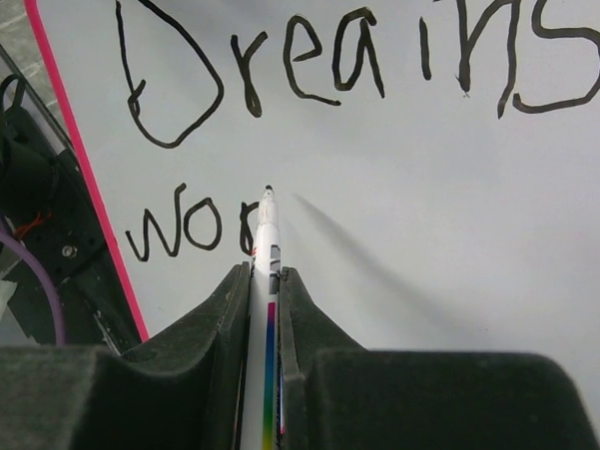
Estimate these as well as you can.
Prompt: Is pixel (134, 300) more than 20 inches from where the picture was taken?
[A] Yes
[B] No
Response: B

Prompt: Is pixel (578, 180) more than 3 inches from where the picture was taken?
[A] No
[B] Yes
Response: B

Prompt: Is pixel (389, 316) more than 4.2 inches from where the picture was taken?
[A] Yes
[B] No
Response: A

Prompt: Is pixel (511, 212) more than 5 inches from where the picture was taken?
[A] No
[B] Yes
Response: B

